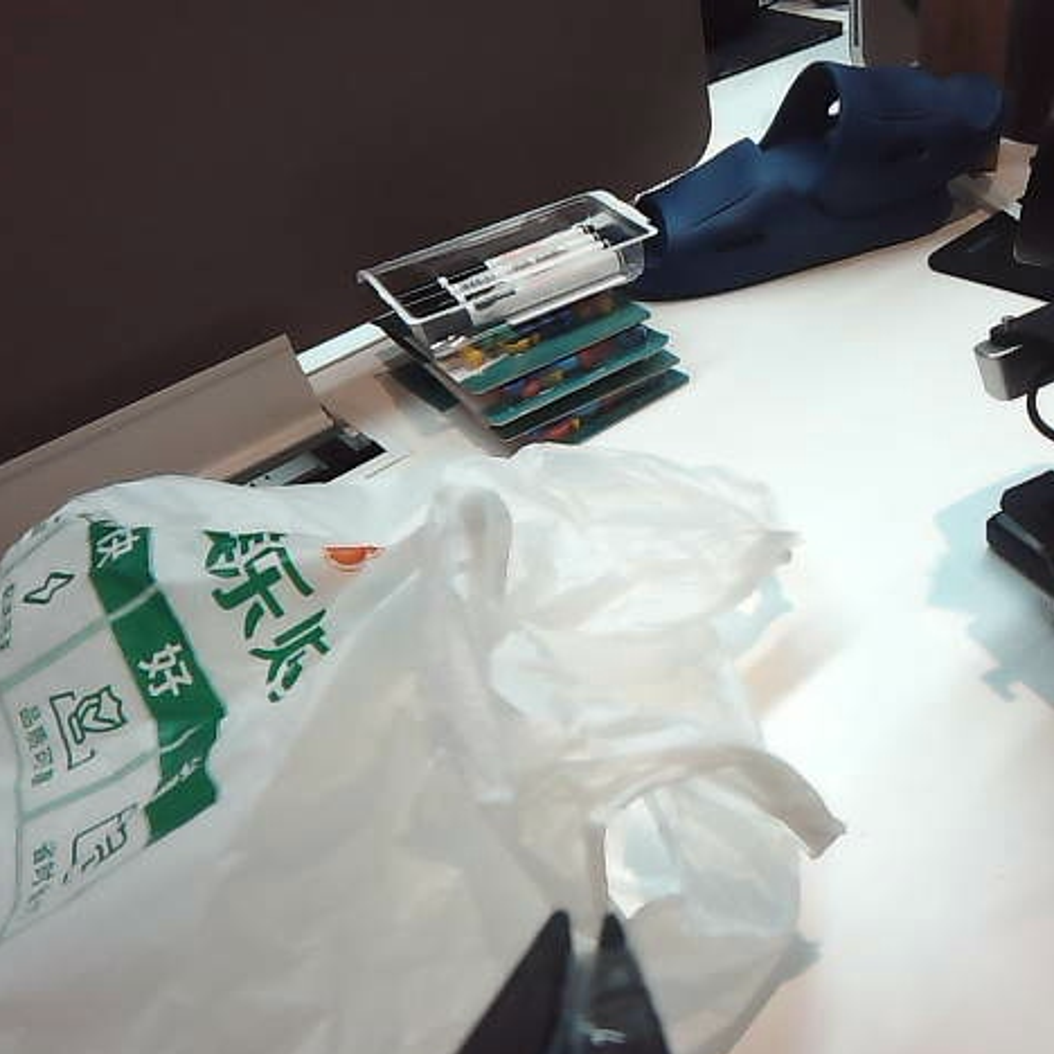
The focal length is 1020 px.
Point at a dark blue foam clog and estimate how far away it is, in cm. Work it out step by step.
Position in the image: (854, 163)
Opposite edges: (788, 92), (836, 257)
Span in the image = √((836 − 788)² + (257 − 92)²) = 172 px
Real span ≈ 13.0 cm
Distance from the camera = focal length × real span ÷ span in the image = 1020 × 13.0 ÷ 172 = 77.1 cm
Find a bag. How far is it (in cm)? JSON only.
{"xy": [293, 748], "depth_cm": 27.3}
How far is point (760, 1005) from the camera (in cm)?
34.1
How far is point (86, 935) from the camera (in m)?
0.256
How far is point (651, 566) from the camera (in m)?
0.438
